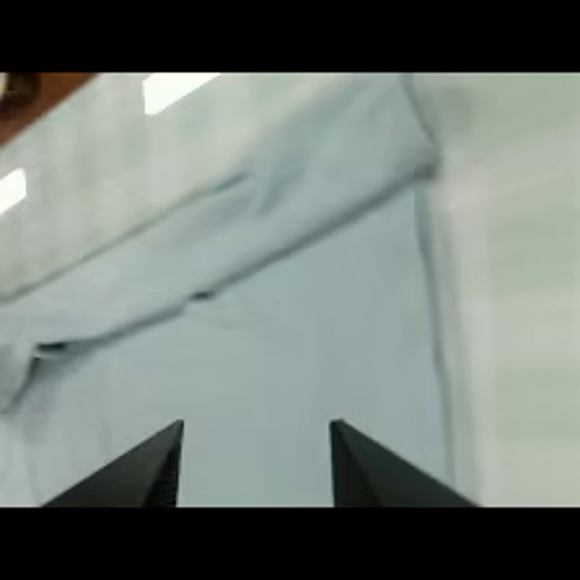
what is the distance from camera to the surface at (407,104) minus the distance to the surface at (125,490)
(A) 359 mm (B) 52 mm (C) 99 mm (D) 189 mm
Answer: D
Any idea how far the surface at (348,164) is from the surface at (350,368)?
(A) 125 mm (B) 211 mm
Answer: A
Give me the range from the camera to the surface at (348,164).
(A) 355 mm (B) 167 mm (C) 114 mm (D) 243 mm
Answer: A
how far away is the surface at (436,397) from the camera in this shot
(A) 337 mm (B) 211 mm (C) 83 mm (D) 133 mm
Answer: A
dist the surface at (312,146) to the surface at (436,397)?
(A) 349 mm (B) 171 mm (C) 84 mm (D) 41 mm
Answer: B
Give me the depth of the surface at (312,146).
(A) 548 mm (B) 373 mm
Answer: B
